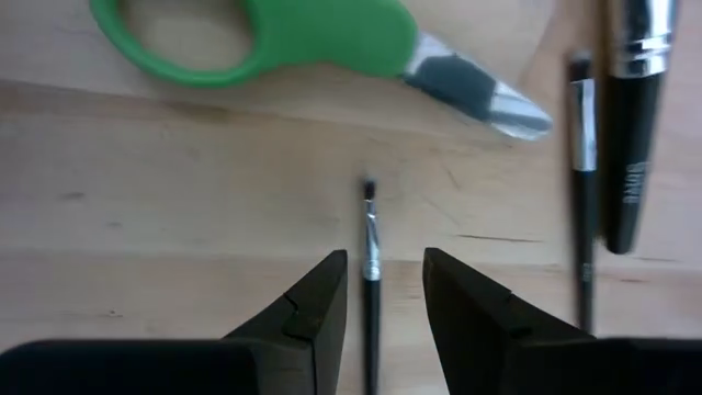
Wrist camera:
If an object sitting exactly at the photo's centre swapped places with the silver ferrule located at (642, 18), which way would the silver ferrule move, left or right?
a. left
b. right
a
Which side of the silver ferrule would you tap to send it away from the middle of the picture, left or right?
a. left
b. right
a
